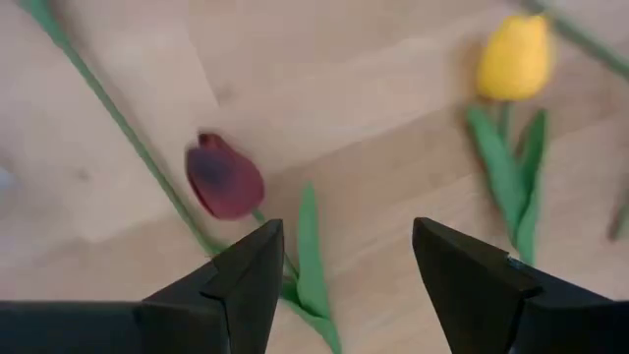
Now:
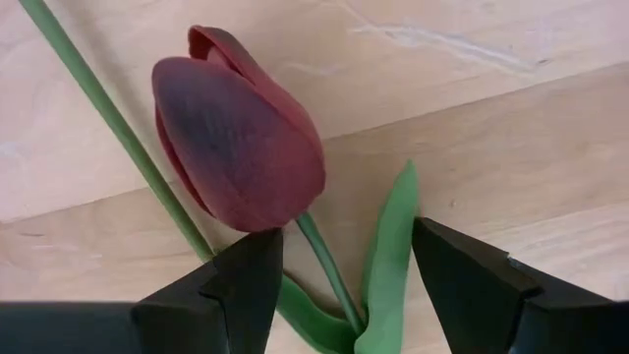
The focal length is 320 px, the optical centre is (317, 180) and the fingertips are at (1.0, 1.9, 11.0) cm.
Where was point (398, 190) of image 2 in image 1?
[305, 198]
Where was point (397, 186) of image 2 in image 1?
[304, 195]
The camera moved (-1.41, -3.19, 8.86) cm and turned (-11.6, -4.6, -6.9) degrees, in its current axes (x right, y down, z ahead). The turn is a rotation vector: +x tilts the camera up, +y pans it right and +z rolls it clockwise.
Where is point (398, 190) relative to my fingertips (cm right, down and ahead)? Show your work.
Same point in image 1: (305, 198)
Lens distortion: small
Corrected for the turn = (305, 198) rotated by (11.6, 4.6, 6.9) degrees = (333, 133)
Shift in x = 333 - 398 = -65 px
Pixels from centre = 333 - 317 = 16 px
Depth = (focal length * move right - pixels from centre * move ahead) / shift = (320 * (-1.41) - 16 * 8.86) / (-65) = (-451.2 - 141.76) / (-65) = -592.96 / (-65) = 9.1 cm
Right of the camera = (x - centre x) * depth / focal length = (398 - 317) * 9.1 / 320 = 2.3 cm
Down from the camera = (y - centre y) * depth / focal length = (190 - 180) * 9.1 / 320 = 0.3 cm
From the fingertips = (right, down, depth) - fingertips = (2.3, 0.3, 9.1) - (1.0, 1.9, 11.0) = (1.3, -1.6, -1.9) cm
Between the fingers? no
